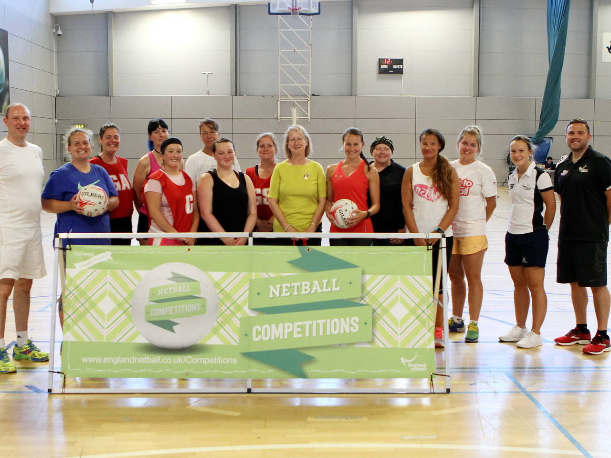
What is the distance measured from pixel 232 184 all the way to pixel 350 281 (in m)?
1.25

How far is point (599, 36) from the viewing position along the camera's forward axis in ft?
67.2

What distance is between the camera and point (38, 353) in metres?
4.25

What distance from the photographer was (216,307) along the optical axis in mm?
3591

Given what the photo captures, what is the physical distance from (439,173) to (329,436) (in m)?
2.18

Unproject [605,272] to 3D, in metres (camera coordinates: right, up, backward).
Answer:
(2.23, -0.32, -4.51)

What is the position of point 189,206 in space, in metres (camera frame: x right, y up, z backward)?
(-0.84, 0.16, -4.33)

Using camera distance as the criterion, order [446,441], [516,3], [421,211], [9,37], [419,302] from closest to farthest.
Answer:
[446,441], [419,302], [421,211], [9,37], [516,3]

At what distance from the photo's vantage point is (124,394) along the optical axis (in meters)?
3.62

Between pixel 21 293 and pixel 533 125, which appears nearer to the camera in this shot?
pixel 21 293

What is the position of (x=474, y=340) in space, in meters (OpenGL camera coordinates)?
(1.33, -0.88, -4.75)

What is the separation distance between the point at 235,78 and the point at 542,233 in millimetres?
16988

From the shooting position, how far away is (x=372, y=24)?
2031cm

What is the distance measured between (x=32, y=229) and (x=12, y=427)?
1434mm

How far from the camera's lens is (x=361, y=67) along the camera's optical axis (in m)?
20.4

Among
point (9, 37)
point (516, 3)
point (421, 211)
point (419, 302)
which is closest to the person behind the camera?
point (419, 302)

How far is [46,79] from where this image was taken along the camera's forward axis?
779 inches

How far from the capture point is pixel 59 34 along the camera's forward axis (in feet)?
65.6

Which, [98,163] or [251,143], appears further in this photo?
[251,143]

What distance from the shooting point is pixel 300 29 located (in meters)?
20.0

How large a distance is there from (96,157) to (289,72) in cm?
1630

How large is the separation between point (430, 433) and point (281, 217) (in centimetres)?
192

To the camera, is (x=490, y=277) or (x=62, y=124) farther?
(x=62, y=124)
